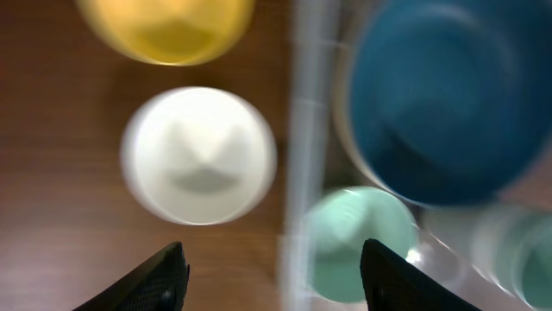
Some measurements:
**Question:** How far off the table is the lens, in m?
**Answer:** About 0.287 metres

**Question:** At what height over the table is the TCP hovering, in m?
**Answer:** About 0.200 metres

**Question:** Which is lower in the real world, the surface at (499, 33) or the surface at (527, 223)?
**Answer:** The surface at (499, 33)

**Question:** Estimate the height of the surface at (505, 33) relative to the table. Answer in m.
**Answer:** About 0.046 metres

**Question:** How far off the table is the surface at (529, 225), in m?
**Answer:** About 0.115 metres

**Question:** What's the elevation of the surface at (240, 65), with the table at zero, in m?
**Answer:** About 0.000 metres

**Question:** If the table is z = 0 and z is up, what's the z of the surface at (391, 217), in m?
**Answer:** About 0.027 metres

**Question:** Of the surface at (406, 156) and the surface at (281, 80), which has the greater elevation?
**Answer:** The surface at (406, 156)

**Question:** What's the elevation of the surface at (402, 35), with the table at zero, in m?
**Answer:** About 0.032 metres

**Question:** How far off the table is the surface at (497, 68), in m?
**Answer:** About 0.036 metres

